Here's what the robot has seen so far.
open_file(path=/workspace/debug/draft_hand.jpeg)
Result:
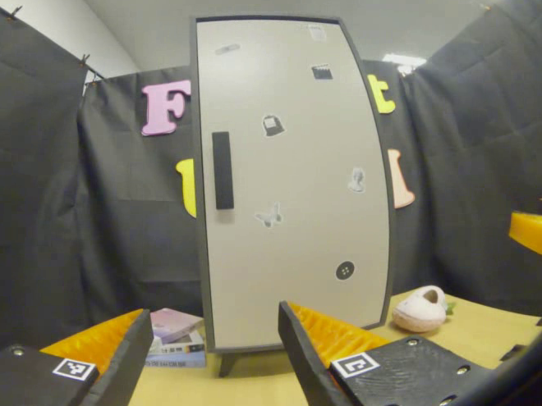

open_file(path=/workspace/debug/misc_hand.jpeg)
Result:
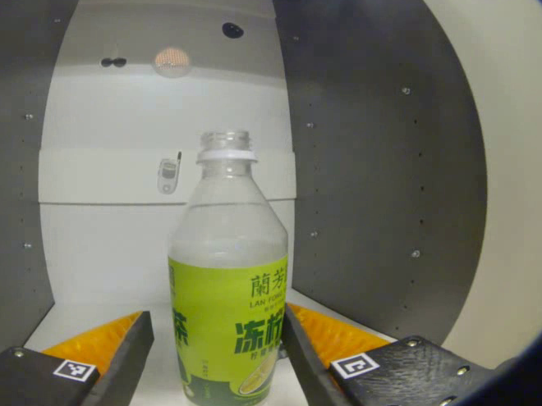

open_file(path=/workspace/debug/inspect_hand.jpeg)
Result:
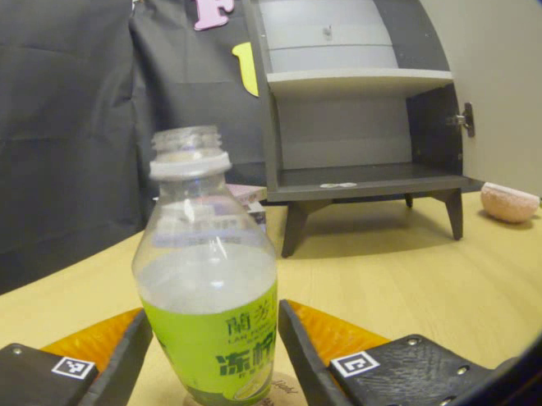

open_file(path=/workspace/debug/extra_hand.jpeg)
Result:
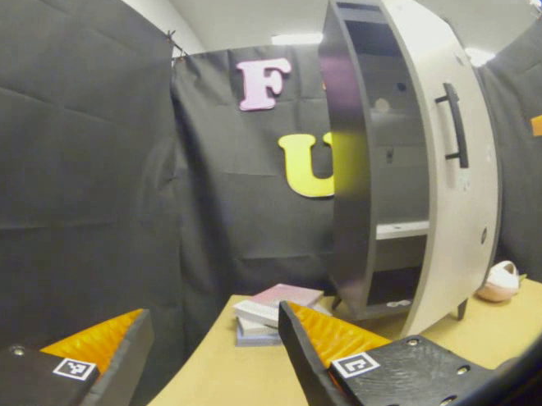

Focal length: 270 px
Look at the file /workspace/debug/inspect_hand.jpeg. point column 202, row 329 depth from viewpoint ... 9.7 centimetres
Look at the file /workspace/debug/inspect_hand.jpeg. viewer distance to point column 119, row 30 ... 91.3 centimetres
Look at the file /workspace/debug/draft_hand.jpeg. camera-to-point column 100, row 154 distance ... 97.8 centimetres
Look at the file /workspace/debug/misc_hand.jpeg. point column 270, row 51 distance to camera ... 38.9 centimetres
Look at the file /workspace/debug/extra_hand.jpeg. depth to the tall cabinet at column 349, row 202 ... 69.9 centimetres
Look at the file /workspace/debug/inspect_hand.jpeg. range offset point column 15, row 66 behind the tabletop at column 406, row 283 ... 8.6 centimetres
